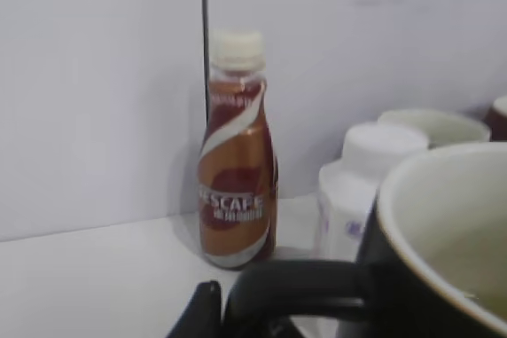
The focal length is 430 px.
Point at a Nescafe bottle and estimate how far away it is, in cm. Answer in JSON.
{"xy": [237, 169], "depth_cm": 27.7}
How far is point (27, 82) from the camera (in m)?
0.30
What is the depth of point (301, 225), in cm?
36.6
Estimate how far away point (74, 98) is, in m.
0.31
